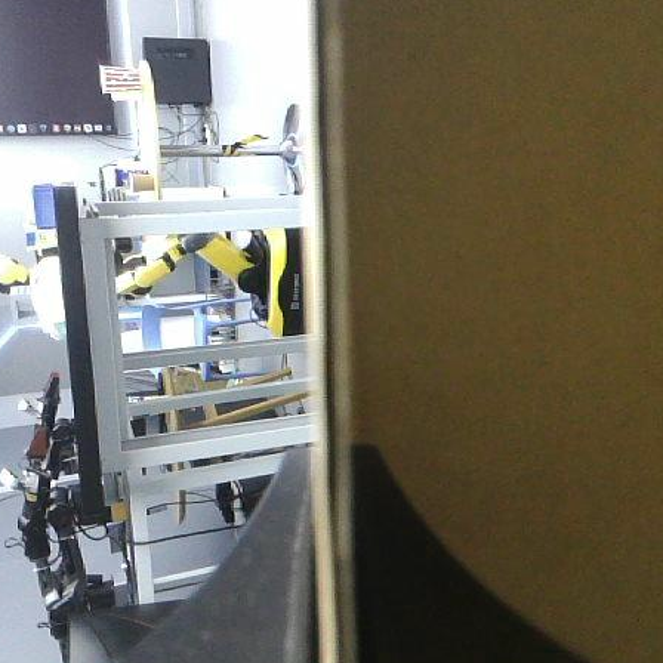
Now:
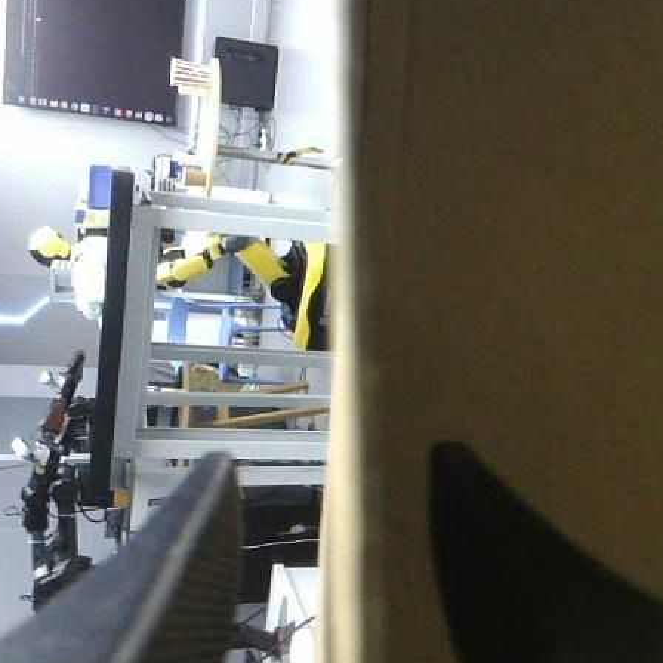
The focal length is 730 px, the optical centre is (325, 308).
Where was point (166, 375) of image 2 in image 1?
[148, 383]
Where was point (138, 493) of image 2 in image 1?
[135, 504]
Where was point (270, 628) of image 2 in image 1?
hidden
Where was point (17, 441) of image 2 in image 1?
[3, 473]
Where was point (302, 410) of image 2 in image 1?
[289, 396]
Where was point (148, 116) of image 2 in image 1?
[87, 127]
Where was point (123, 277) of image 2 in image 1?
[82, 294]
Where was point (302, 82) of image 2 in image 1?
[237, 70]
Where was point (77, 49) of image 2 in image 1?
[4, 70]
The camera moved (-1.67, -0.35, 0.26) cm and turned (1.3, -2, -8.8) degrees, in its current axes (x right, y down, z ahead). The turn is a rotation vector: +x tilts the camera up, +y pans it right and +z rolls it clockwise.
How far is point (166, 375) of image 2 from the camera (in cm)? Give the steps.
Match in image 1: (148, 383)
Lens distortion: small
Corrected for the turn = (148, 383) rotated by (-1.3, 2, 8.8) degrees = (164, 373)
Parallax in x = 164 − 166 = -2 px, too small to triangulate
Estimated depth ≈ 398.1 cm
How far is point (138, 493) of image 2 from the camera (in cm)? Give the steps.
Match in image 1: (135, 504)
Lens distortion: small
Corrected for the turn = (135, 504) rotated by (-1.3, 2, 8.8) degrees = (132, 491)
Parallax in x = 132 − 138 = -6 px, too small to triangulate
Estimated depth ≈ 193.2 cm
